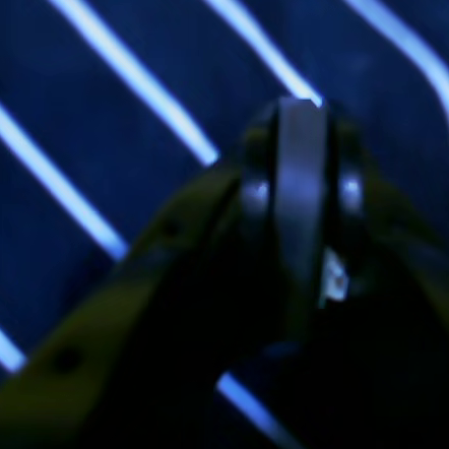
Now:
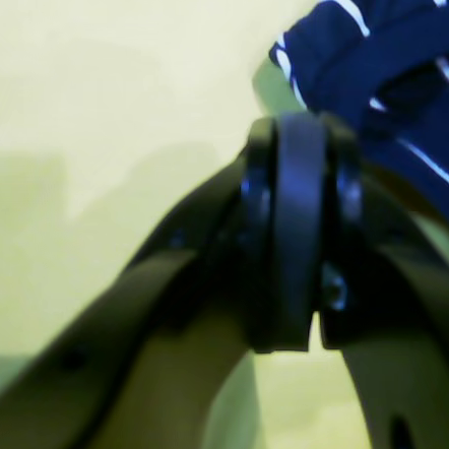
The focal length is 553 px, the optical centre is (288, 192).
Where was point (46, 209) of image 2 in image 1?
out of view
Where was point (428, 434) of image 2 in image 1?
on the gripper
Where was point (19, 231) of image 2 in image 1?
out of view
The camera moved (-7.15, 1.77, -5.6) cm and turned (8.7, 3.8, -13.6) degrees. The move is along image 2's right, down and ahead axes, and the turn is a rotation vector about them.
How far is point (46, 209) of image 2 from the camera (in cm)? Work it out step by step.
Same point in image 1: out of view, so can't triangulate
Depth by eye ~ 16.2 cm
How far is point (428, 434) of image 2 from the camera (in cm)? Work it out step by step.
Same point in image 1: it moves with the camera, so can't triangulate
Depth by eye ~ 7.1 cm
